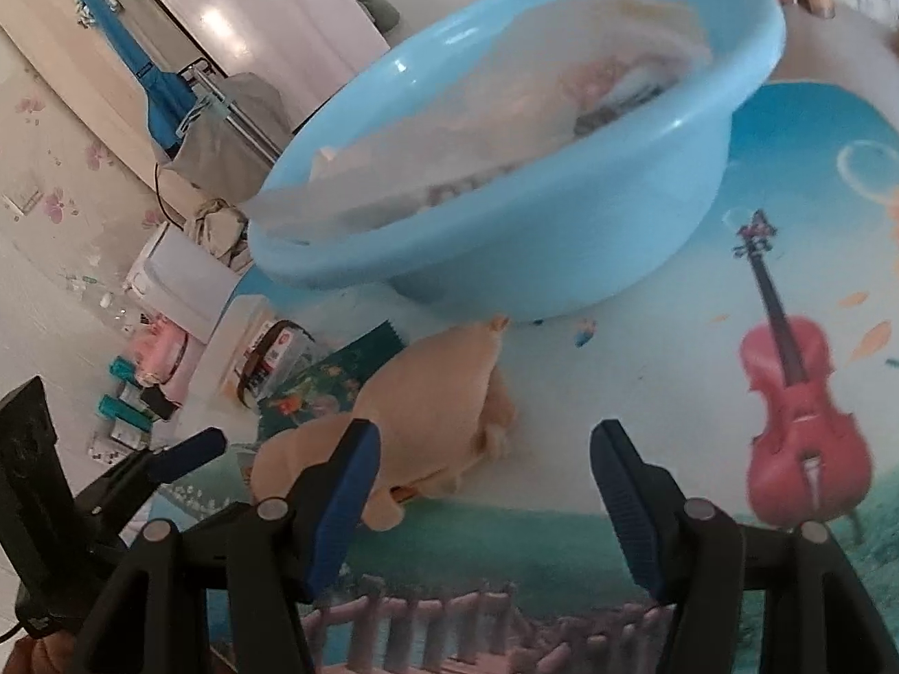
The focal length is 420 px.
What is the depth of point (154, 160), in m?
0.772
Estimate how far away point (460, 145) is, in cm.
9.9
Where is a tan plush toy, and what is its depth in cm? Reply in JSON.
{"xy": [439, 402], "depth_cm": 12.5}
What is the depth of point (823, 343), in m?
0.114
